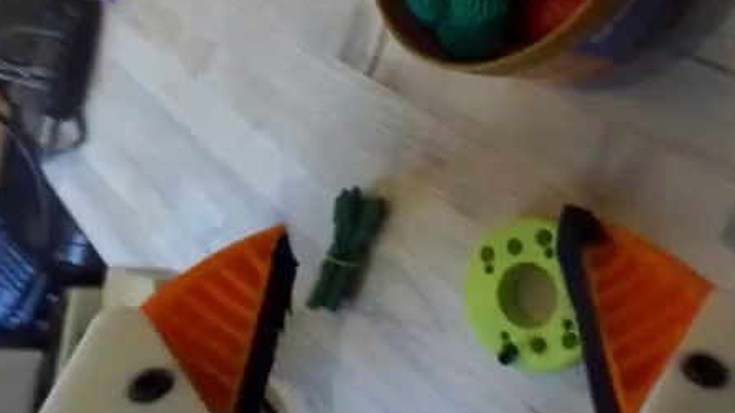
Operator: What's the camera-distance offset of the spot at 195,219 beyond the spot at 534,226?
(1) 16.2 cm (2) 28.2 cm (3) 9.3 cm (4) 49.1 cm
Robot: (2)
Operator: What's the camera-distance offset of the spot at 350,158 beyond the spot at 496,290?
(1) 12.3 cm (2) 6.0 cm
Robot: (1)
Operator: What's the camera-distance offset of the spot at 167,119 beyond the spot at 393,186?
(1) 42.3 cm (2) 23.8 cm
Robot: (2)
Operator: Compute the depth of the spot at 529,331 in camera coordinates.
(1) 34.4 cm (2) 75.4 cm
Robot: (1)
